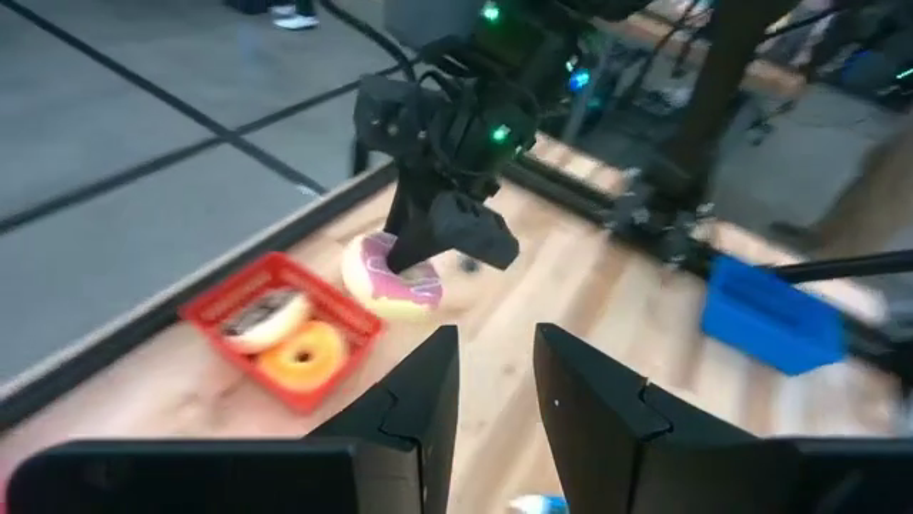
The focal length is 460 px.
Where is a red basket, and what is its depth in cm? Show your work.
Location: (274, 273)
Edges: (226, 281), (349, 374)
Apparent span = sqrt((349 - 226)^2 + (374 - 281)^2) = 154 px
Actual span ≈ 15.1 cm
Depth = focal length * actual span / apparent span = 460 * 15.1 / 154 = 45.1 cm
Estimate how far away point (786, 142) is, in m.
3.292
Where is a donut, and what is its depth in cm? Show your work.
Location: (300, 363)
Edges: (274, 381), (340, 335)
Apparent span = sqrt((340 - 274)^2 + (381 - 335)^2) = 80 px
Actual span ≈ 7.4 cm
Depth = focal length * actual span / apparent span = 460 * 7.4 / 80 = 42.5 cm
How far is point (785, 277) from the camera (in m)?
0.624
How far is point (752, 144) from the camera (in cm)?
315.0
